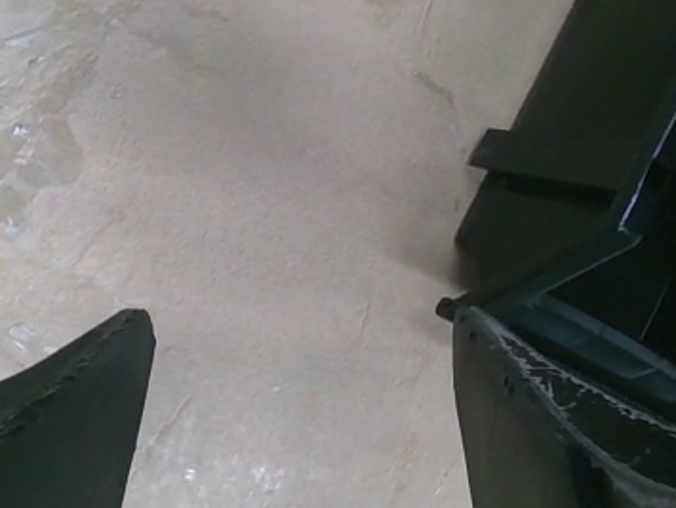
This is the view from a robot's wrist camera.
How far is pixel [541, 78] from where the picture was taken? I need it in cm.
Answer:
Around 25.3 cm.
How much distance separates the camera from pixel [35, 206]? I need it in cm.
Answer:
Around 20.1 cm.
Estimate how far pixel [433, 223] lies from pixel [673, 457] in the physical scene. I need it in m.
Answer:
Around 0.178 m.
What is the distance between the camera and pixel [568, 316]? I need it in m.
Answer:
Around 0.225 m.
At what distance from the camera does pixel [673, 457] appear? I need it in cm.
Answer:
Around 7.7 cm.
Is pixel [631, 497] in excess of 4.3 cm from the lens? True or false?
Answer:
True.
